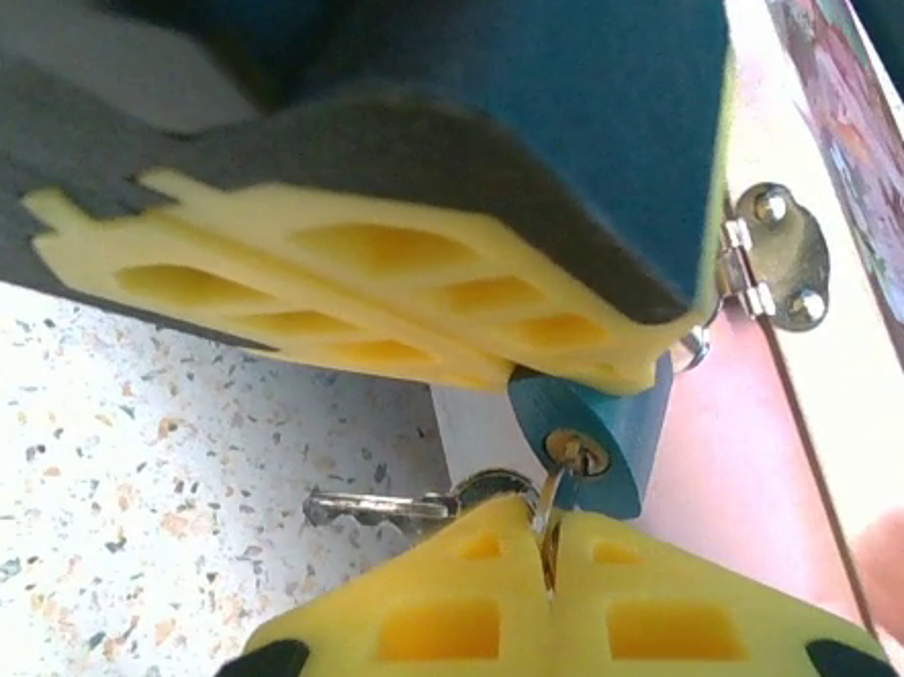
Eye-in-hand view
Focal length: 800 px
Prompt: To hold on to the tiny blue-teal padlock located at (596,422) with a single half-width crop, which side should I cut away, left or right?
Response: Left.

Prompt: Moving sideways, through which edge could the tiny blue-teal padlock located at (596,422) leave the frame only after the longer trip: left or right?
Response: Left.

